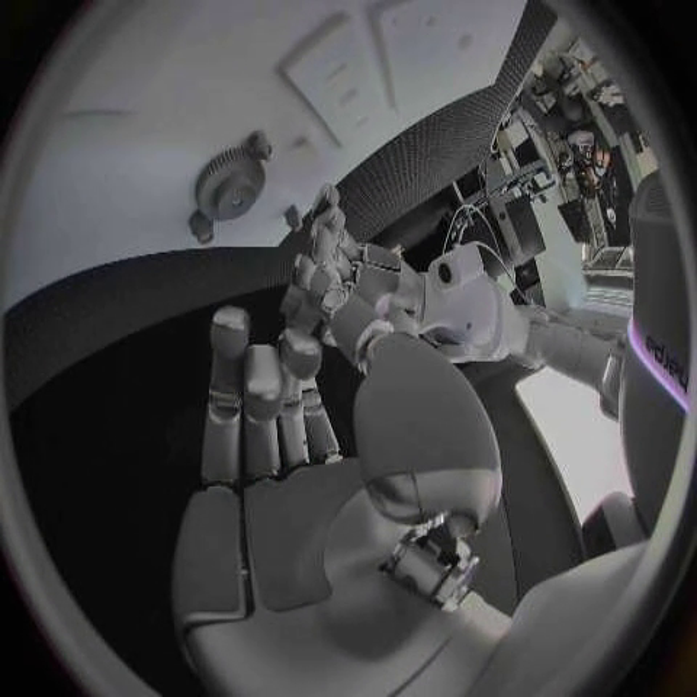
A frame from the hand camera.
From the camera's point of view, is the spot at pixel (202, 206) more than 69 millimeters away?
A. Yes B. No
A
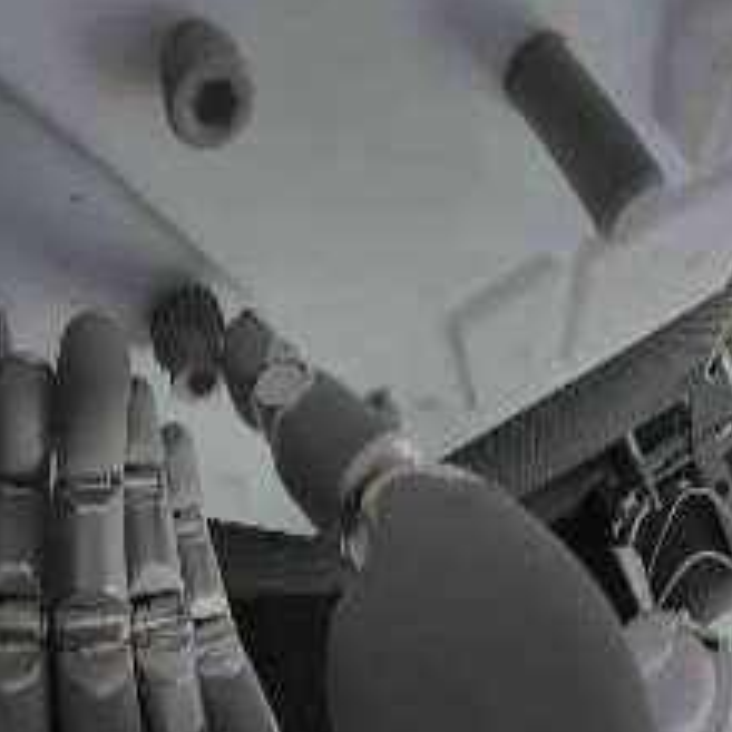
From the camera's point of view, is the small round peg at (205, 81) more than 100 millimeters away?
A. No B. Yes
A
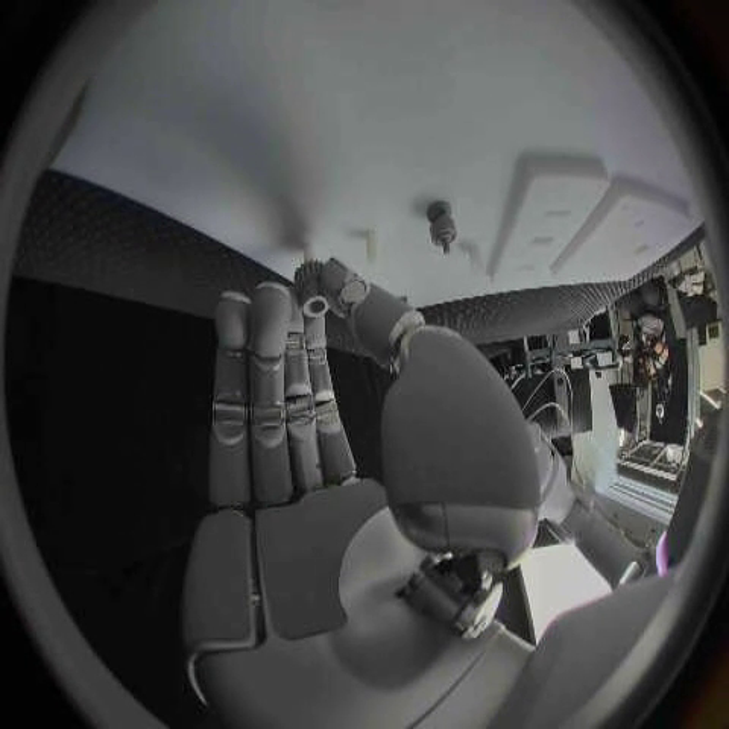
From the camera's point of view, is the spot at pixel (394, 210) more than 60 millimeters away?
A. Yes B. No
A
